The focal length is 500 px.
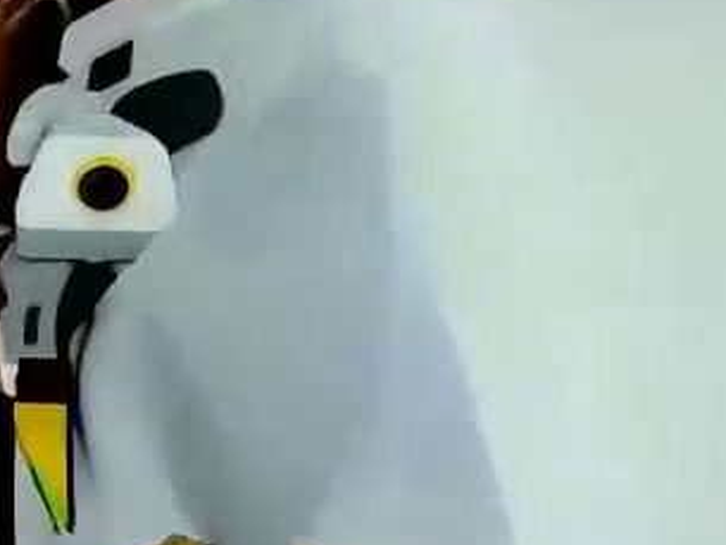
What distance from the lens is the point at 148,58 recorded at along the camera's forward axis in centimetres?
37.7

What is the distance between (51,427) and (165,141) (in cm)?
23.3

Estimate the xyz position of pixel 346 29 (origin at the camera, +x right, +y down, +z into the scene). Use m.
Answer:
(-0.002, -0.173, 0.331)

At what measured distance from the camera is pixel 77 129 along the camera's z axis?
0.17 meters

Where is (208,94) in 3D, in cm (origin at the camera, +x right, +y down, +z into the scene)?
(-10.1, -12.7, 32.2)

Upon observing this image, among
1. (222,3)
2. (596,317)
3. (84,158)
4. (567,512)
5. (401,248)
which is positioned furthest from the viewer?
(222,3)

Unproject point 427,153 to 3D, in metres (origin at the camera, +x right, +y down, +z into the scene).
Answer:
(0.039, -0.067, 0.281)

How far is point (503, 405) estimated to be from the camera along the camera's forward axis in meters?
0.23

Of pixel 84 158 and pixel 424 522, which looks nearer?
pixel 84 158

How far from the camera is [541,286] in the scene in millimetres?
241

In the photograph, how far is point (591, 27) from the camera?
11.23 inches

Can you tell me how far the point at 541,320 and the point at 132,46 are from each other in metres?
0.40

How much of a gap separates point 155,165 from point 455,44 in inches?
8.49

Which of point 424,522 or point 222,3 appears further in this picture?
point 222,3

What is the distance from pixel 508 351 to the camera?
233 millimetres

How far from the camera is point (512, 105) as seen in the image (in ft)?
0.91

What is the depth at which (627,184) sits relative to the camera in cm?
24.7

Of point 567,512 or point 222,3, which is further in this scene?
point 222,3

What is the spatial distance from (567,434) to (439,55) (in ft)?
0.76

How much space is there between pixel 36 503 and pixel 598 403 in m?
0.34

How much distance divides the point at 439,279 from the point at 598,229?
0.09 m

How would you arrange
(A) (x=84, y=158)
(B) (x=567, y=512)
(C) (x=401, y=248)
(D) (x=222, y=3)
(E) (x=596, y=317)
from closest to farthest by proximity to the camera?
(A) (x=84, y=158), (B) (x=567, y=512), (E) (x=596, y=317), (C) (x=401, y=248), (D) (x=222, y=3)

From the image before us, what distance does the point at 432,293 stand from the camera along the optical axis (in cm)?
25.2
